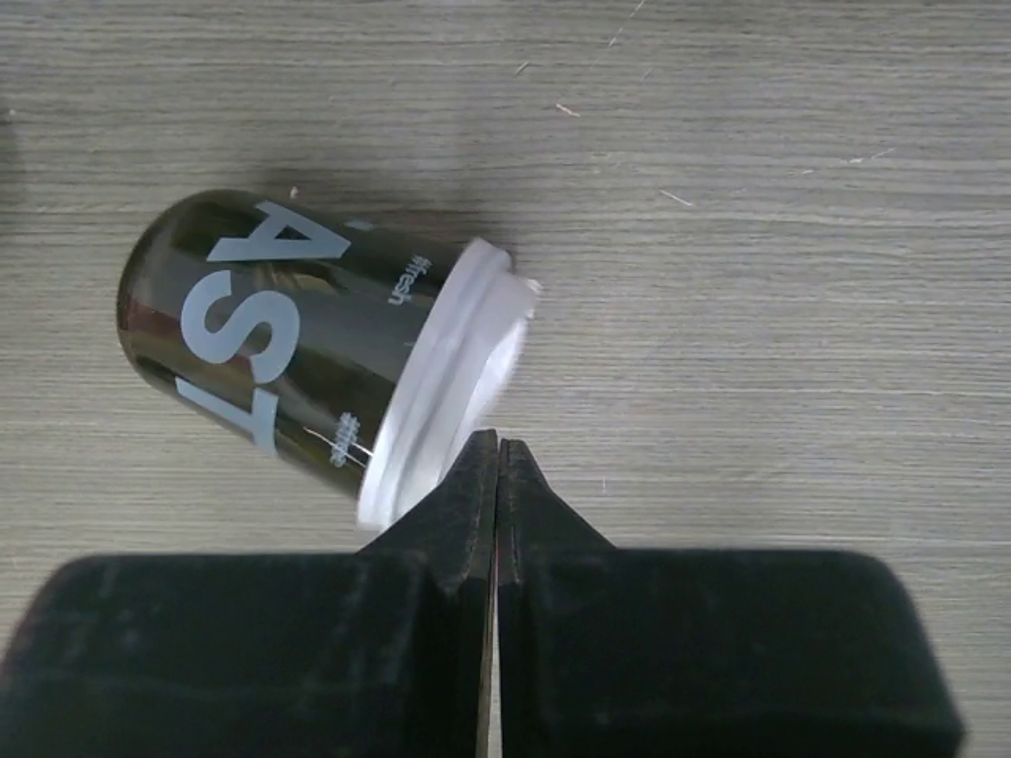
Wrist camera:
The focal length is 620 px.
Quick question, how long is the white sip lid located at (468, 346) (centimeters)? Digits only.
7.7
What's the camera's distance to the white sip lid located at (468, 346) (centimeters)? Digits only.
14.7
